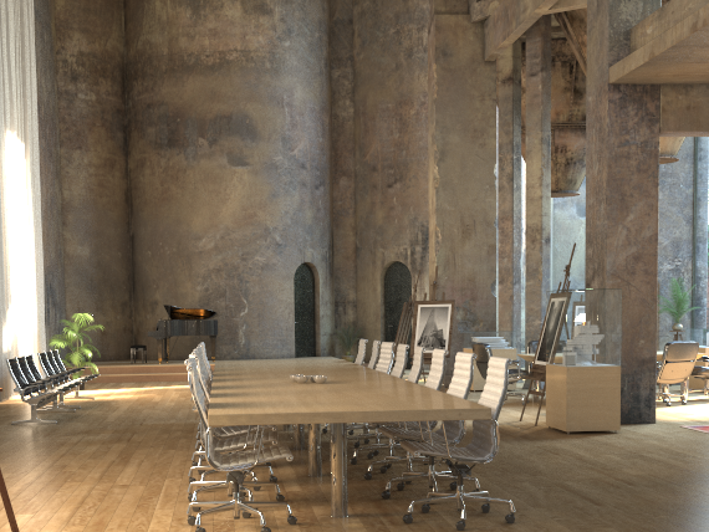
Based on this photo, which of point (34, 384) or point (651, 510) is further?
point (34, 384)

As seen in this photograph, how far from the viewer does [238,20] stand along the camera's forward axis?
25.8 m

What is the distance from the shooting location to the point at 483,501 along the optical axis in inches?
265

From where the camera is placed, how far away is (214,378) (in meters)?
9.67

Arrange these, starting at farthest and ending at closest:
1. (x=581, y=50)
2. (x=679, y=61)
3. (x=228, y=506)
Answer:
(x=581, y=50), (x=679, y=61), (x=228, y=506)

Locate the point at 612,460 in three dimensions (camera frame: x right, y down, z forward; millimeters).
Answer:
(2259, 1700, 9511)

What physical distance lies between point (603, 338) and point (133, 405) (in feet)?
134

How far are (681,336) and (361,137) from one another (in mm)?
11204

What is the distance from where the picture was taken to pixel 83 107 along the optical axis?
25.9 metres

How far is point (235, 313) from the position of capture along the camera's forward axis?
83.7 feet

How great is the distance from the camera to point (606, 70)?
12844 mm

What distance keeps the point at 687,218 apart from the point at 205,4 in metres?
12.2

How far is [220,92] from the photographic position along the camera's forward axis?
25.7 m

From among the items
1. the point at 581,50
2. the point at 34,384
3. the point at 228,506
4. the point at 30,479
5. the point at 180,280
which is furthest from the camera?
the point at 180,280

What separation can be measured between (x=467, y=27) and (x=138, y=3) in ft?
32.8

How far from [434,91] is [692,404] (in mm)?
7445

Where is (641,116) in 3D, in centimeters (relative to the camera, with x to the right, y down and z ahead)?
(323, -166, 1283)

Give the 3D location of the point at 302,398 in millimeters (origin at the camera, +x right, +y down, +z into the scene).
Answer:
(-338, 865, 7108)

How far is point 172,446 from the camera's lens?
1092cm

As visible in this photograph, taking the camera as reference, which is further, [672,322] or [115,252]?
[115,252]

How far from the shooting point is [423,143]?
86.9ft

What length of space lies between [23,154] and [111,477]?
12.0m

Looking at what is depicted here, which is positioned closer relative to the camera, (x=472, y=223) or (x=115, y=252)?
(x=472, y=223)
